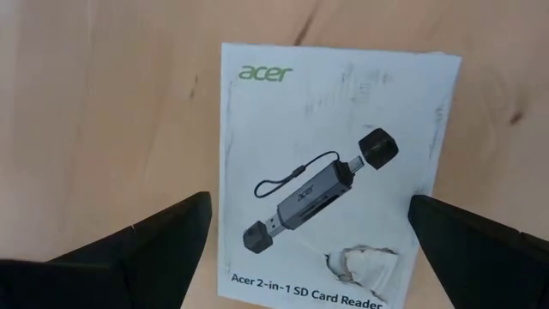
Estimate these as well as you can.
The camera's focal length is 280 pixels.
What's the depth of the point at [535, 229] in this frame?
100mm
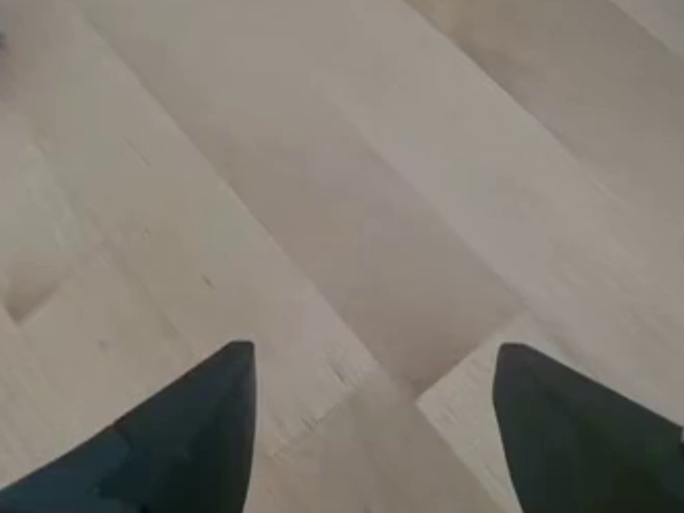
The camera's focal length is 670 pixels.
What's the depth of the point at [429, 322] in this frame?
216mm
